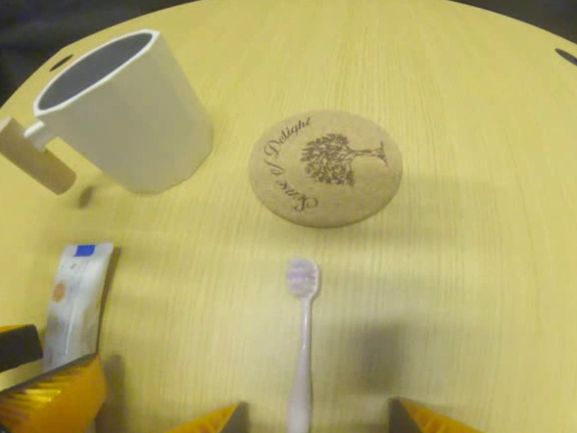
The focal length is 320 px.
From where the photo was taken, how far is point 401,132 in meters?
0.194

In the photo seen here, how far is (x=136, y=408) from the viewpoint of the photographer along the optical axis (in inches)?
5.26

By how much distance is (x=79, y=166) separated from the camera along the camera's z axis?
0.236 metres

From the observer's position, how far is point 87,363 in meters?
0.121

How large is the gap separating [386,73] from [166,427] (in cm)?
32.0

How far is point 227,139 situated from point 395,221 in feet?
0.420

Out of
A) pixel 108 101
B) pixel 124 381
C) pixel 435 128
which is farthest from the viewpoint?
pixel 435 128

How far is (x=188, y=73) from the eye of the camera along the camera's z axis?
0.266m

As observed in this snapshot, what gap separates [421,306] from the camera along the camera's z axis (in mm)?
140

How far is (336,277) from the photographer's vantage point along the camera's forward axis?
154 mm

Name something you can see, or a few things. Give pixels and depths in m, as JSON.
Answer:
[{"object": "cup", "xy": [130, 126], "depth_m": 0.143}, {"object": "tube", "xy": [76, 299], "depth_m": 0.158}, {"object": "coaster", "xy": [324, 168], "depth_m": 0.183}, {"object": "pale toothbrush", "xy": [300, 397], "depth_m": 0.126}]

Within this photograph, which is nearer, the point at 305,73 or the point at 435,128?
the point at 435,128

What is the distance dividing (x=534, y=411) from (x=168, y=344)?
0.212 m

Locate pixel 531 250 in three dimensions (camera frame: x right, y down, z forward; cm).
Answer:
(14.1, 1.5, 14.3)

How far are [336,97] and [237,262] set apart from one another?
0.498 feet

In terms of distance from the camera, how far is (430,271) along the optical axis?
0.148 metres

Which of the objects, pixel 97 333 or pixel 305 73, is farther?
pixel 305 73

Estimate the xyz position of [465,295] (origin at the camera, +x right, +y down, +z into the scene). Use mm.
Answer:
(92, 43, 138)
